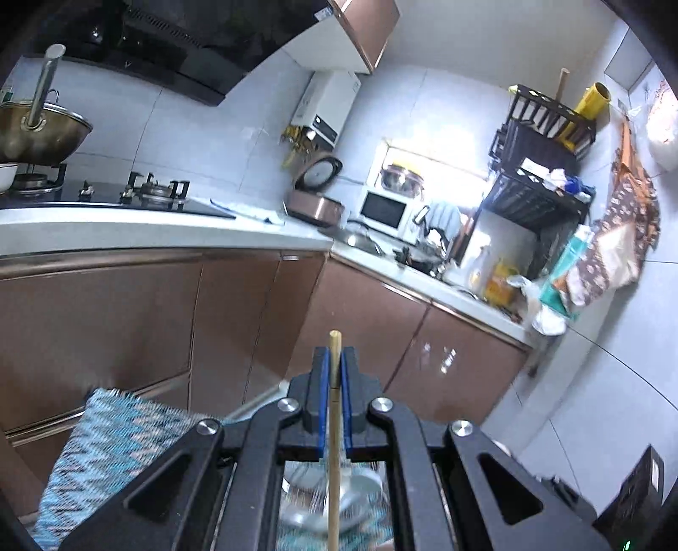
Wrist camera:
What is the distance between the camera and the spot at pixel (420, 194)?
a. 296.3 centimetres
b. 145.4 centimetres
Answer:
b.
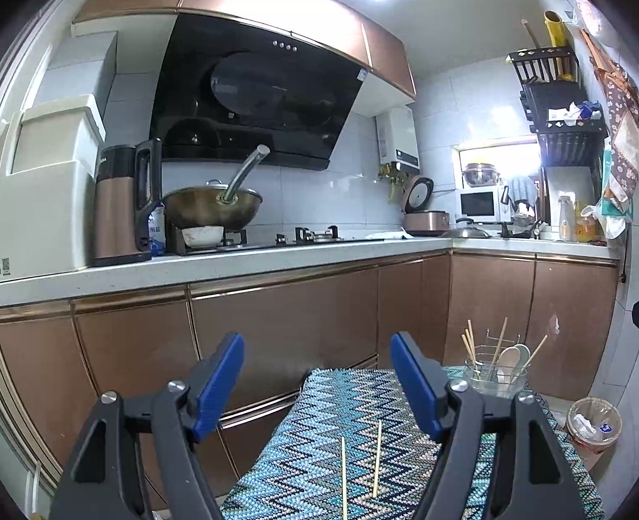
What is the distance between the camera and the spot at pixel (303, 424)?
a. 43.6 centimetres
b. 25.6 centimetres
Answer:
a.
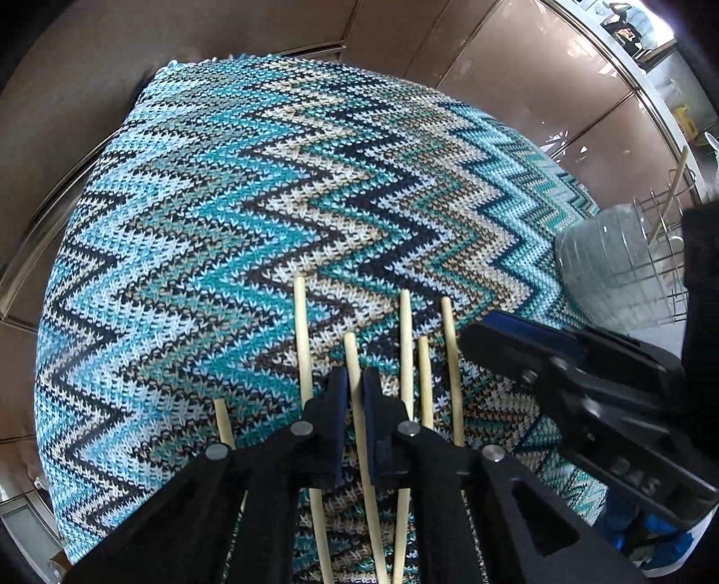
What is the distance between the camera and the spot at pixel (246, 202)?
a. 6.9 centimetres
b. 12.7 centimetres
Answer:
b.
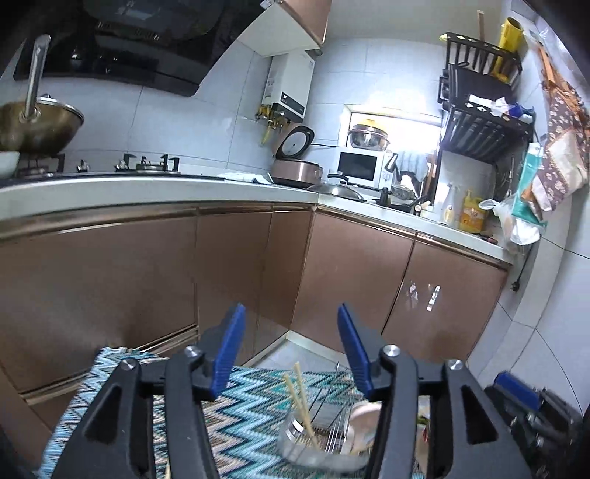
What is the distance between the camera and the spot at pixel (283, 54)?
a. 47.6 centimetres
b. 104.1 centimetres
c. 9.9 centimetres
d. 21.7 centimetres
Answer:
b.
